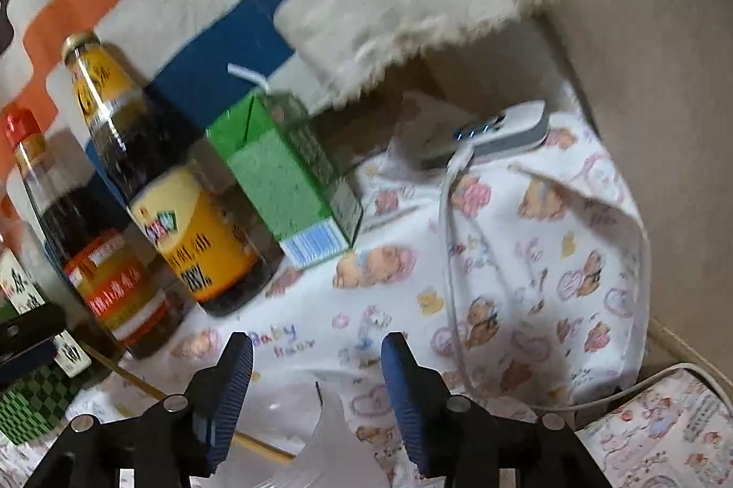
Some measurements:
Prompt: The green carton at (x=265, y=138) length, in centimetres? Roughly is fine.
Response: 11

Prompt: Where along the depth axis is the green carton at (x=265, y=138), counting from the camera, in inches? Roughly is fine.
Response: 7

